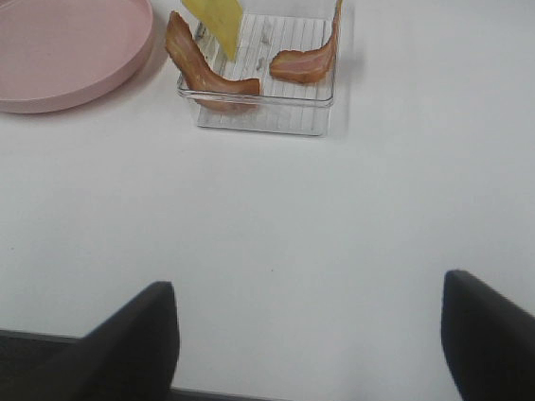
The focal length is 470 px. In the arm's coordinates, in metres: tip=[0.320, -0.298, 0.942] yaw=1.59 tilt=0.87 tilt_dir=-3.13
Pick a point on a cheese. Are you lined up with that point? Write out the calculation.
Cheese: at (213, 8)
Spot straight below the gripper: (292, 393)
Gap right in the image ≈ -0.076 m
Gap up in the image ≈ 0.338 m
Image right, in the arm's axes = (cos(yaw), sin(yaw)) = (cos(1.59), sin(1.59)) = (-0.019, 1.000)
Image up, in the arm's axes = (-sin(yaw), cos(yaw)) = (-1.000, -0.019)
Move = gap right · image right + gap up · image up = -0.076 · (-0.019, 1.000) + 0.338 · (-1.000, -0.019) = (-0.337, -0.082) m
Target = tip + move = (0.320, -0.298) + (-0.337, -0.082) = (-0.017, -0.380) m
Distance to move = √((-0.337)² + (-0.082)²) = 0.347 m
Lined up (within 0.02 m)? 0.347 ≥ 0.02, so no
